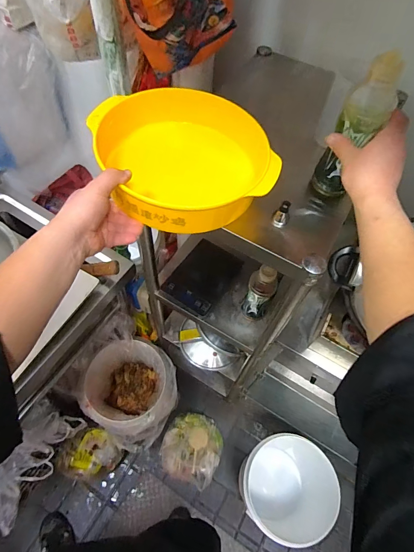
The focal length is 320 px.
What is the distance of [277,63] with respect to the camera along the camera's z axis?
839 millimetres

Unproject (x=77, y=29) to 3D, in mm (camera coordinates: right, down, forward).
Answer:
(-260, -492, 645)

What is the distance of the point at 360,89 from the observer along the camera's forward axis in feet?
1.491

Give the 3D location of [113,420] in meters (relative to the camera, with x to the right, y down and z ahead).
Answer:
(-0.343, 0.530, 1.171)

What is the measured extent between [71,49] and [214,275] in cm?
64.1

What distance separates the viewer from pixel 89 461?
130.4 cm

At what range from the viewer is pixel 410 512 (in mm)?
216

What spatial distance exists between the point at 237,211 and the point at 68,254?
268 mm

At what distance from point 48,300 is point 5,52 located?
92.3 centimetres

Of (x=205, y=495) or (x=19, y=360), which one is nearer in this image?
(x=19, y=360)

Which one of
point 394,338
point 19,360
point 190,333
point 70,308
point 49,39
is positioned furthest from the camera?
point 190,333

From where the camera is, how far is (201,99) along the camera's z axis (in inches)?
23.53

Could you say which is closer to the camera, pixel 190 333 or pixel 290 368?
pixel 290 368

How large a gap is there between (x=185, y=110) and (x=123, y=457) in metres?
1.435

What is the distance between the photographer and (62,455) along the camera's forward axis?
133.6 centimetres

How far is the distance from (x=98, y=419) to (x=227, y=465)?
26.21 inches

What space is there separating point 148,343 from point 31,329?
96.2 centimetres

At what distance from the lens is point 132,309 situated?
53.24 inches

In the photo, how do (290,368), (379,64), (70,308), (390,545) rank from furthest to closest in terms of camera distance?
(290,368), (70,308), (379,64), (390,545)

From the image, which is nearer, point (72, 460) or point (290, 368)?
point (290, 368)

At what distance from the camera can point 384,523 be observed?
225 millimetres

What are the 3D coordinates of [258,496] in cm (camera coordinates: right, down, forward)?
(23.7, 101.0, 147.1)

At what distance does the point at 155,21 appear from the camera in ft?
1.934
